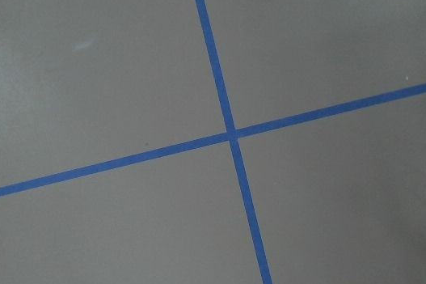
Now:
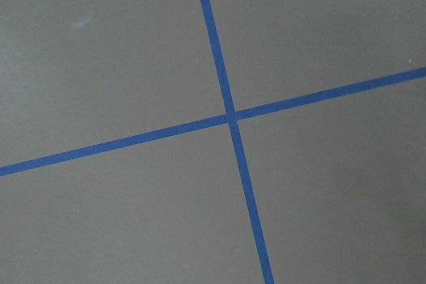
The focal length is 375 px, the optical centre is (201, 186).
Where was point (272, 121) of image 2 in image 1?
[271, 139]
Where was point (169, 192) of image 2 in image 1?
[171, 210]
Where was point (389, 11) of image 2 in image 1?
[385, 30]
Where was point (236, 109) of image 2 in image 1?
[236, 127]
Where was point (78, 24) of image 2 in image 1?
[82, 46]
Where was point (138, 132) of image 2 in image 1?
[141, 150]
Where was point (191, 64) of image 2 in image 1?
[192, 84]
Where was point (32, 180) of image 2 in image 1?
[37, 198]
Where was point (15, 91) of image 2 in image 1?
[20, 112]
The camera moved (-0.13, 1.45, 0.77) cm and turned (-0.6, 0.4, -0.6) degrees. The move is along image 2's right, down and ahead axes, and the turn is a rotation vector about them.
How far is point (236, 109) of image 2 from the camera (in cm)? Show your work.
In image 1: (236, 127)
Lens distortion: small
With the camera's turn undone = (236, 127) rotated by (0.6, -0.4, 0.6) degrees = (234, 123)
Shift in y = 123 - 109 = 14 px
Pixels from centre = 123 - 186 = -63 px
Depth = (focal length × move down - pixels from centre × move ahead) / shift = (375 × 1.45 - (-63) × 0.77) / 14 = (543.75 - (-48.51)) / 14 = 592.26 / 14 = 42.3 cm
